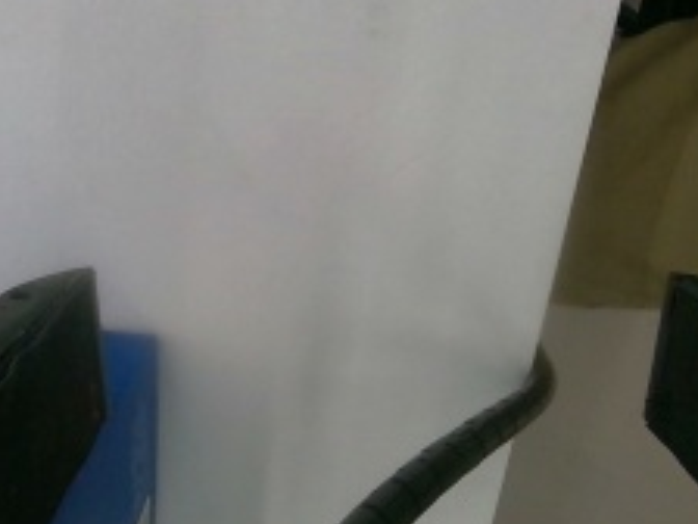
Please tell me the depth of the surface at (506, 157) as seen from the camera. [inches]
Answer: About 9.3 in.
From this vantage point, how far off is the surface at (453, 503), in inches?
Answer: About 10.8 in.
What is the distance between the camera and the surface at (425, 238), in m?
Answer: About 0.243 m.
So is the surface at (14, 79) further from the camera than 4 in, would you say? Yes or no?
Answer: Yes.
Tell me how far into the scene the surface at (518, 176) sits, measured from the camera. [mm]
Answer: About 238 mm.
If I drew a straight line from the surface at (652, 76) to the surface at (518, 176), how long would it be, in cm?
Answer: About 17.2 cm.
